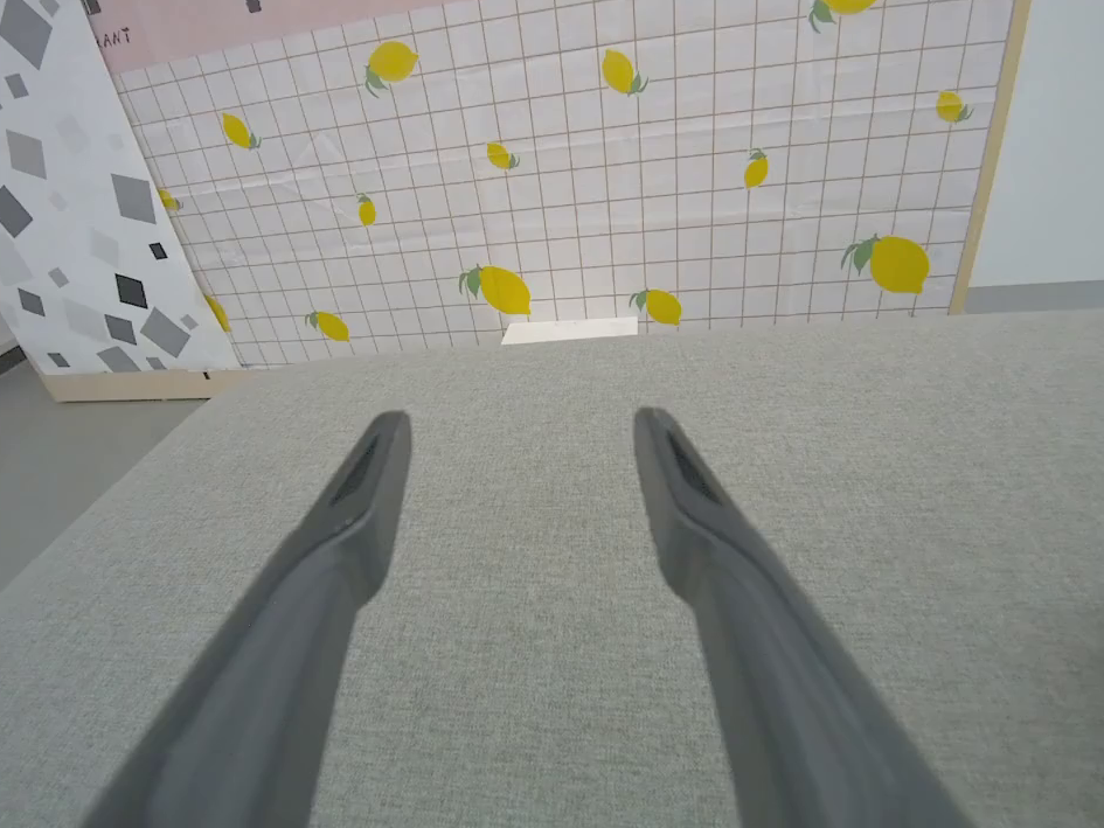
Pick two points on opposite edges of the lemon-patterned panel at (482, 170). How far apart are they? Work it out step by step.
Actual size ~ 125.6 cm
Edges: (173, 195), (989, 130)
Apparent size = sqrt((989 - 173)**2 + (195 - 130)**2) = 819 px
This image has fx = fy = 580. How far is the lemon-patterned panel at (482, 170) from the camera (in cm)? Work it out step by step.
Distance = focal length * actual size / apparent size = 580 * 125.6 / 819 = 88.9 cm
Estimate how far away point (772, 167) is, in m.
0.806
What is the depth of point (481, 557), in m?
0.265
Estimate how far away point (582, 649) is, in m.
0.217
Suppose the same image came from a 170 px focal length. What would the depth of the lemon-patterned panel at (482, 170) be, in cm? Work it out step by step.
Distance = focal length * actual size / apparent size = 170 * 125.6 / 819 = 26.1 cm
